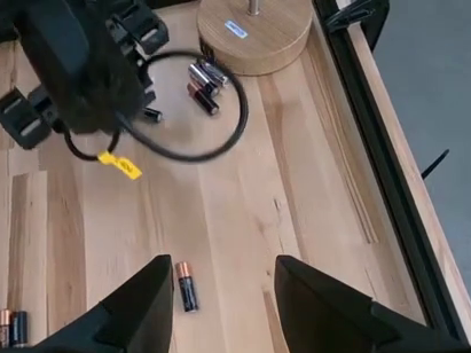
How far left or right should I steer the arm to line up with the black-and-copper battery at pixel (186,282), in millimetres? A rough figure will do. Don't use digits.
Twenty millimetres left

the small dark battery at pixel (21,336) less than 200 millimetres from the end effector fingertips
No

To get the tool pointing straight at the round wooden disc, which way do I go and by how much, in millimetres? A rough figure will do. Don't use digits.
Fifty-eight millimetres right, eighty-one millimetres up

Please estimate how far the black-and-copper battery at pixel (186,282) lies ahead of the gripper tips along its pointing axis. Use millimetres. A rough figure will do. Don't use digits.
Two hundred twenty-six millimetres

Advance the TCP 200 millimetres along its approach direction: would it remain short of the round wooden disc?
Yes

